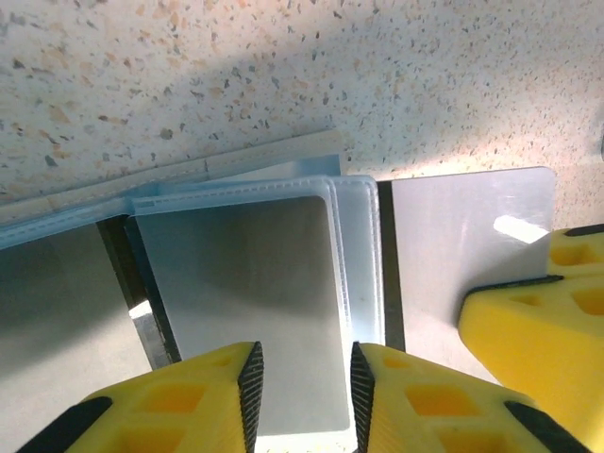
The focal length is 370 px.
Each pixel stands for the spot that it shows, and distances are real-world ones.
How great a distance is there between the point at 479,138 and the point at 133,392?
21.8 centimetres

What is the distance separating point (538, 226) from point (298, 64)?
9.4 centimetres

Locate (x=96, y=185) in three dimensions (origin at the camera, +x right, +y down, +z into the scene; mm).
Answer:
(-57, -11, 100)

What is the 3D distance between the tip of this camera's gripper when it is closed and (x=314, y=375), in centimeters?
2.2

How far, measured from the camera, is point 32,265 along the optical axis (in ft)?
0.308

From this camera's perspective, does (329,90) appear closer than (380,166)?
Yes

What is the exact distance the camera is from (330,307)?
0.104 m

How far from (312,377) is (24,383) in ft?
0.270

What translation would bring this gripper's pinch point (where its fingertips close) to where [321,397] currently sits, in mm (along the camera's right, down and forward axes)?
(5, 20, 23)

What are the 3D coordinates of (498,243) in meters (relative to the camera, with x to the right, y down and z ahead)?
(0.054, 0.005, 0.100)

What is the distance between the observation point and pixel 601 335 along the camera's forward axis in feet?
0.231

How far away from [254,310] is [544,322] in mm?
70

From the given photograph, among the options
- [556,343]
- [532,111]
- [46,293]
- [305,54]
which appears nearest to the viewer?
[556,343]

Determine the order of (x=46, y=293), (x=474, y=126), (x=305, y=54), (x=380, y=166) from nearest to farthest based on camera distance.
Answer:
(x=46, y=293) → (x=305, y=54) → (x=380, y=166) → (x=474, y=126)

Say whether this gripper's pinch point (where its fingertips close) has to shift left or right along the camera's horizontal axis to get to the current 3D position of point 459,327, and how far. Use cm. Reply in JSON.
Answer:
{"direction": "right", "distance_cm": 4.4}

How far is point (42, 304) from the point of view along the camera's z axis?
0.098m

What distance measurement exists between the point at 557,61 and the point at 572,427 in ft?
0.853

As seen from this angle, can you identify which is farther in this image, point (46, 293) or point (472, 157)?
point (472, 157)

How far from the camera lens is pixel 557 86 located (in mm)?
262

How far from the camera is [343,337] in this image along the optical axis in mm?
107

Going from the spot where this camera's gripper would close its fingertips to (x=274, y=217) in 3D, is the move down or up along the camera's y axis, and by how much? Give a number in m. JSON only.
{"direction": "up", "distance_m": 0.036}

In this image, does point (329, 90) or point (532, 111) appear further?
point (532, 111)

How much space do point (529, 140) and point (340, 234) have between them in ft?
0.749

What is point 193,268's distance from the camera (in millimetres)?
99

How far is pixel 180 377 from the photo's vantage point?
0.070 m

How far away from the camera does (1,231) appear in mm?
89

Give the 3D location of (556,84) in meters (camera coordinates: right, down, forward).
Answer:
(0.182, -0.101, 0.260)
